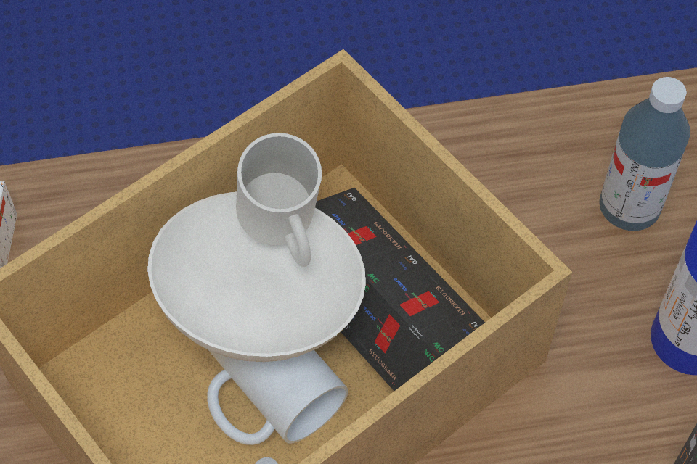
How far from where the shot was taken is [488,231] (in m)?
1.19

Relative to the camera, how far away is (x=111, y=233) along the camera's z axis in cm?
118.7

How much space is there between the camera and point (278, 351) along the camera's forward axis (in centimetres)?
116.3

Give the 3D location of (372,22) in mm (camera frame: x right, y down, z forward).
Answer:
(41, -362, 2357)

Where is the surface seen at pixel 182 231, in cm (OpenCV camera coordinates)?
(-14.7, 0.0, 121.1)

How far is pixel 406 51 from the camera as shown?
2324 millimetres

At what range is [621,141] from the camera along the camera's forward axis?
126.0 cm

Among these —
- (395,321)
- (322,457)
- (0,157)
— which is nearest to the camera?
(322,457)

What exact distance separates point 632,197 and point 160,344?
1.533ft

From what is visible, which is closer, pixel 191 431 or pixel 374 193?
pixel 191 431

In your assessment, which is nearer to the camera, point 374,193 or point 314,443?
point 314,443

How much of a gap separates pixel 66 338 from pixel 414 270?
328 millimetres

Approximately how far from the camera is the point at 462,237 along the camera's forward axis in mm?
1244

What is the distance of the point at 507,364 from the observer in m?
1.20

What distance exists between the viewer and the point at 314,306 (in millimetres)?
1209

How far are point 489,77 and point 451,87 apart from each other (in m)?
0.07

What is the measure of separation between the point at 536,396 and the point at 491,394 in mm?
51
